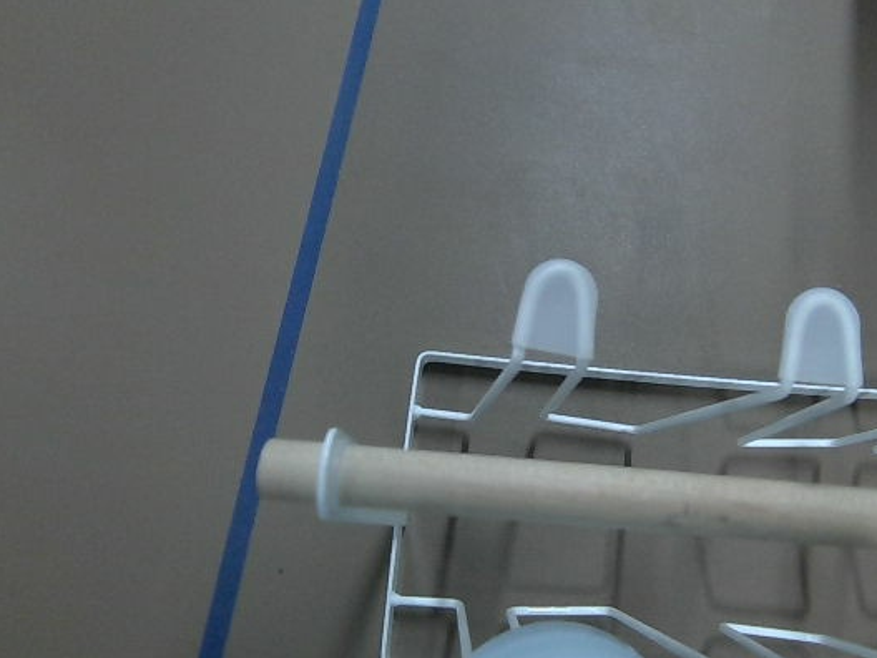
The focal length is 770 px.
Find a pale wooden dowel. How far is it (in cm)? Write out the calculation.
Location: (479, 486)
Edges: (693, 535), (698, 473)
Size in pixels = sqrt((698 - 693)^2 + (535 - 473)^2) = 62 px
Real size ≈ 1.3 cm
Depth = focal length * real size / size in pixels = 770 * 1.3 / 62 = 16.1 cm
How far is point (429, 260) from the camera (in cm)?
36.3
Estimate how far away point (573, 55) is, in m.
0.395
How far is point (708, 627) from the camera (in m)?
0.325
